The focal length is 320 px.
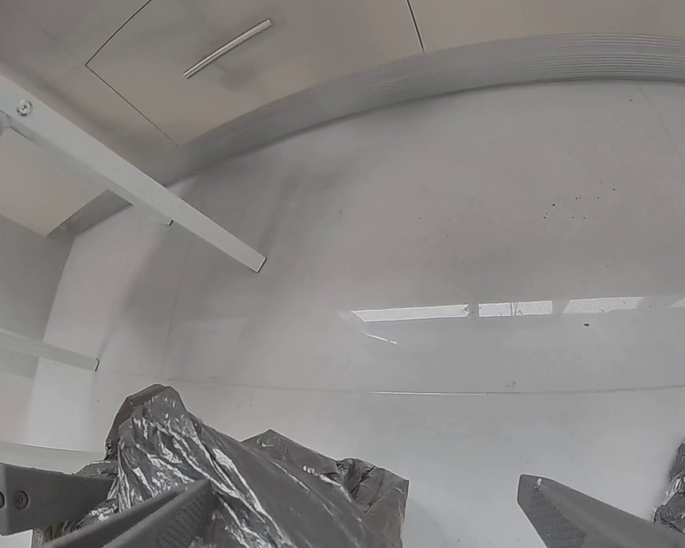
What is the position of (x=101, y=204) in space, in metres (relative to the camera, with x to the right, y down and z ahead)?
(-0.702, -0.221, 0.820)

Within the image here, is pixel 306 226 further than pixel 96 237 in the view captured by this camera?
No

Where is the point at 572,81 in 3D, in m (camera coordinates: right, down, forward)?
(0.350, -0.315, 0.401)

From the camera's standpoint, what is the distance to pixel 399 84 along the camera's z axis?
0.480 m

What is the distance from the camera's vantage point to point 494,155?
0.400 m

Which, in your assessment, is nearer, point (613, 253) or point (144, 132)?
point (613, 253)

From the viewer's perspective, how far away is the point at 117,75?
413mm

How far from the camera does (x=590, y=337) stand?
10.38 inches

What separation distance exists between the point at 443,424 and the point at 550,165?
13.48 inches

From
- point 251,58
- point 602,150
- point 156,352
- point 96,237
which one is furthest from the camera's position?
point 96,237

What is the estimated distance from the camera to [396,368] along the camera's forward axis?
336mm

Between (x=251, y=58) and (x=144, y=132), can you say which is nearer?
(x=251, y=58)

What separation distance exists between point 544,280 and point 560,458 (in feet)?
0.599

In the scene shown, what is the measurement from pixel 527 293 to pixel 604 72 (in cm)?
39.8

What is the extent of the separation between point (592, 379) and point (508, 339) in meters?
0.093

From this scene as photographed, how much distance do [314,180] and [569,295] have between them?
15.78 inches

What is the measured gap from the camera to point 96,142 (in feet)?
0.862

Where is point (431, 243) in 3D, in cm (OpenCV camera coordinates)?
(10.7, -3.8, 38.4)

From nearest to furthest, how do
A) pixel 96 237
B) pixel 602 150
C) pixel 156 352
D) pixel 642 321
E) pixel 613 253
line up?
pixel 642 321, pixel 613 253, pixel 602 150, pixel 156 352, pixel 96 237

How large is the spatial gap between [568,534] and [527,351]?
0.879ft

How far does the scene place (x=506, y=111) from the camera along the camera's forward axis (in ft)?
1.393

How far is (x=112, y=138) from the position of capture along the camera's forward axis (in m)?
0.534

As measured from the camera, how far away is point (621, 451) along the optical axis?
0.206 m
